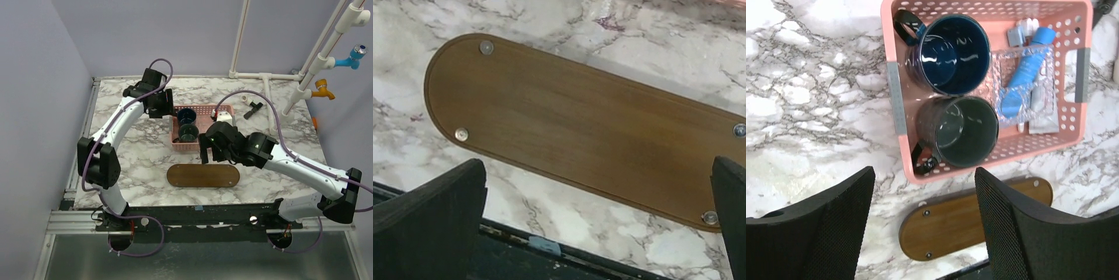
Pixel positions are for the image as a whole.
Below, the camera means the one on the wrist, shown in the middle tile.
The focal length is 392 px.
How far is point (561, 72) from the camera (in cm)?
31.9
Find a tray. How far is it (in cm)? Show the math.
Position in the image: (601, 130)
Edge pixels: (582, 188), (620, 77)
Size in the image = √((620 − 582)² + (188 − 77)²) = 117 px
Actual size ≈ 9.9 cm
Depth = focal length × actual size ÷ size in the image = 392 × 9.9 ÷ 117 = 33.2 cm
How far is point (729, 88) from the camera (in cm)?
33.2
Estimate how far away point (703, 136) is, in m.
0.313
